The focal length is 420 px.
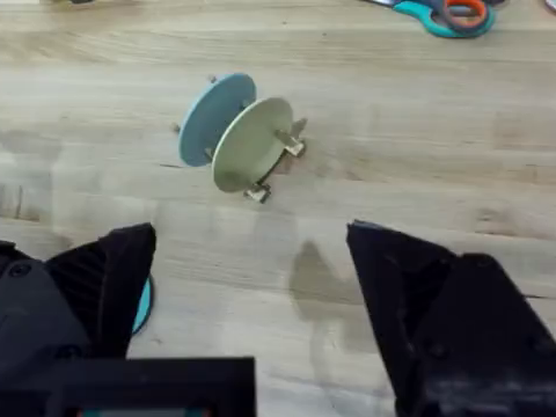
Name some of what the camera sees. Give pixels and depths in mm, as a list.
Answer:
- pale blue plate (214, 114): 420 mm
- cream plate (251, 144): 437 mm

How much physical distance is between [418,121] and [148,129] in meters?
0.328

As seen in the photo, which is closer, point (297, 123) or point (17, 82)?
point (297, 123)

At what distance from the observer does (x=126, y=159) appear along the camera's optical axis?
21.11 inches

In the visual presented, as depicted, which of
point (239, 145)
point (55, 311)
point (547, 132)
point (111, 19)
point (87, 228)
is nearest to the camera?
point (55, 311)

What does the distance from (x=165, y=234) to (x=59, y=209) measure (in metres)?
0.157

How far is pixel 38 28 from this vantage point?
591 millimetres

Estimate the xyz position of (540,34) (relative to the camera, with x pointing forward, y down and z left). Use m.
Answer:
(0.473, -0.188, -0.281)

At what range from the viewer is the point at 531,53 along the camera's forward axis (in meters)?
0.472

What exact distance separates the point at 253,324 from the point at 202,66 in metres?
0.327

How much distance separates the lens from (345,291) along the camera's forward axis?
0.467 m

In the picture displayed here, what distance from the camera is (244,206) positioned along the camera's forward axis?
0.500 metres

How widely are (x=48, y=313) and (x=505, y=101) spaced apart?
48.9 centimetres

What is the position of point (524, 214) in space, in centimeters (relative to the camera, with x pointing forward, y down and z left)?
(45.0, 0.6, -24.9)

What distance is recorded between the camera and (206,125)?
16.59 inches

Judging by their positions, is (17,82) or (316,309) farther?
(17,82)

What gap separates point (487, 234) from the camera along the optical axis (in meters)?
0.452

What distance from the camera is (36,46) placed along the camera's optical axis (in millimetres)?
587
